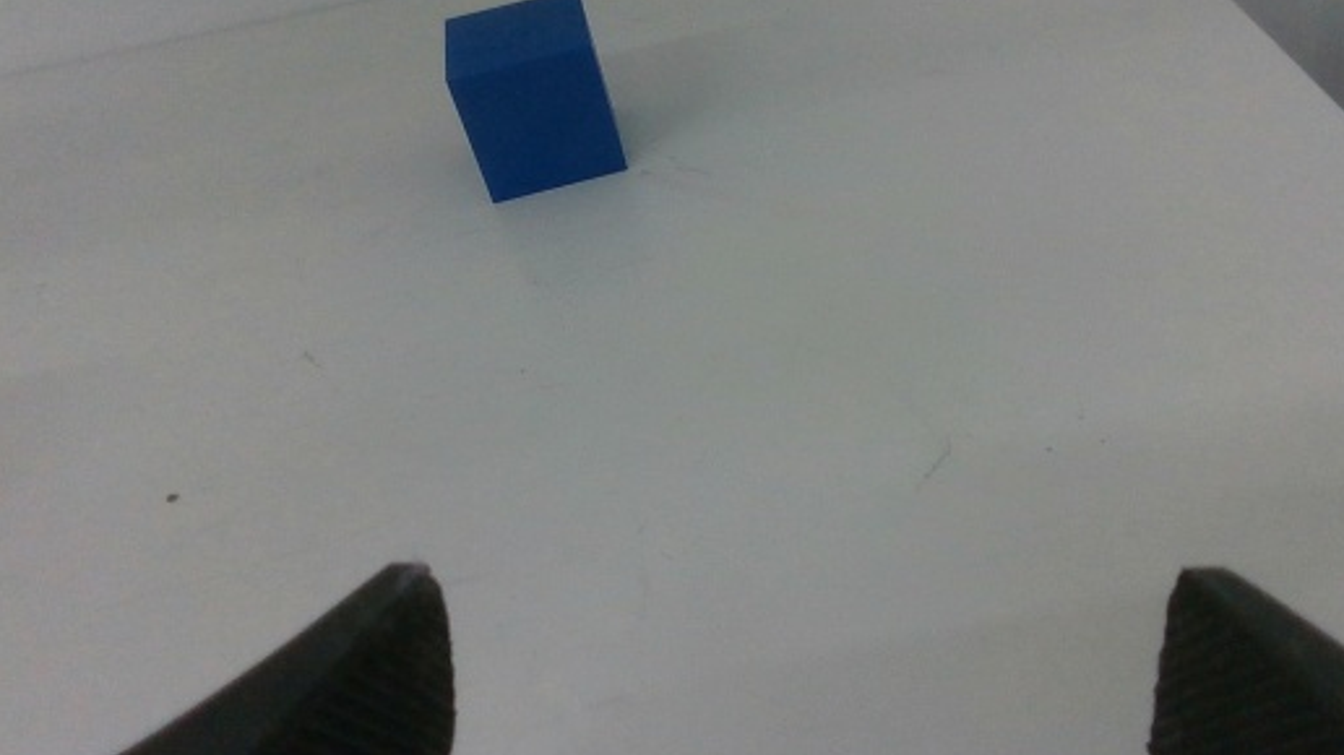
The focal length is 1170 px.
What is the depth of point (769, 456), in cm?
31.0
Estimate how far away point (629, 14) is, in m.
0.55
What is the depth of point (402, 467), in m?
0.33
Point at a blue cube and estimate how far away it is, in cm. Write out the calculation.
Location: (532, 95)
Opposite edges: (504, 5), (555, 188)
Apparent size = √((555 − 504)² + (188 − 5)²) = 190 px
Real size ≈ 7.1 cm
Depth = focal length × real size ÷ apparent size = 1170 × 7.1 ÷ 190 = 43.7 cm
